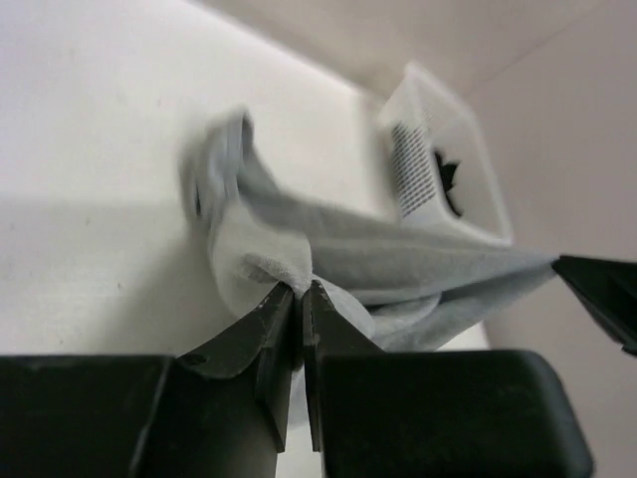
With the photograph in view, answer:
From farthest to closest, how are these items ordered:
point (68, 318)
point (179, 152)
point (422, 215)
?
point (422, 215) → point (179, 152) → point (68, 318)

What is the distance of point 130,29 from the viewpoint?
0.456 m

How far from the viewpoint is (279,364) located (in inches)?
3.89

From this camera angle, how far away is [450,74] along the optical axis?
0.826 metres

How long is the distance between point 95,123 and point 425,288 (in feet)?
1.152

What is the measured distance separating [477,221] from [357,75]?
389 mm

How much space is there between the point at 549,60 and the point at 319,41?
46.8 centimetres

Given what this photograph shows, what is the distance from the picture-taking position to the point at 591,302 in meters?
0.277

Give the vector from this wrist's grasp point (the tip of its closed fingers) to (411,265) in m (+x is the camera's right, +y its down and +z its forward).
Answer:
(0.078, -0.001, 0.133)

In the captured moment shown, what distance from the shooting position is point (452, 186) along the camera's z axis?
2.717 ft

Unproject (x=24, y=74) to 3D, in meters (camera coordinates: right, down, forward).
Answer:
(-0.266, -0.158, 0.356)

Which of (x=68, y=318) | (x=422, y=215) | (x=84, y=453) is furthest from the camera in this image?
(x=422, y=215)

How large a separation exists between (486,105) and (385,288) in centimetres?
76.5

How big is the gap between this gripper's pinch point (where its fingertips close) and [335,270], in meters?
0.103

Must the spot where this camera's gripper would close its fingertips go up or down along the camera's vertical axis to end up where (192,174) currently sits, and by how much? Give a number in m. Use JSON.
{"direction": "up", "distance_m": 0.093}

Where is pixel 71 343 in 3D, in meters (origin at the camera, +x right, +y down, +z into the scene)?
(-0.191, 0.079, 0.307)

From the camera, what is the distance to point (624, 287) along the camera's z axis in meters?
0.272

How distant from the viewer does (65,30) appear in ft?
1.310

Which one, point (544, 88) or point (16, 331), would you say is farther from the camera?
point (544, 88)

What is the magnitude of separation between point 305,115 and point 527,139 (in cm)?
48.5

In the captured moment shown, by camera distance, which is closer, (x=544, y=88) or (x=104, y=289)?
(x=104, y=289)

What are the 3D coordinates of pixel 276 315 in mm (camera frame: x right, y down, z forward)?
(-9, 19, 105)

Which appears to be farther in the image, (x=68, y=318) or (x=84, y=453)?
(x=68, y=318)

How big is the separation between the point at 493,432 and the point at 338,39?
2.525 feet

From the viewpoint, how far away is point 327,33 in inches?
26.77

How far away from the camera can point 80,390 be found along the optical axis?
0.106 feet

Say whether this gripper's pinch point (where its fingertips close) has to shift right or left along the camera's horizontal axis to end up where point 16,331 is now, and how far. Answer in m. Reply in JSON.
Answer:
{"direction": "left", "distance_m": 0.216}
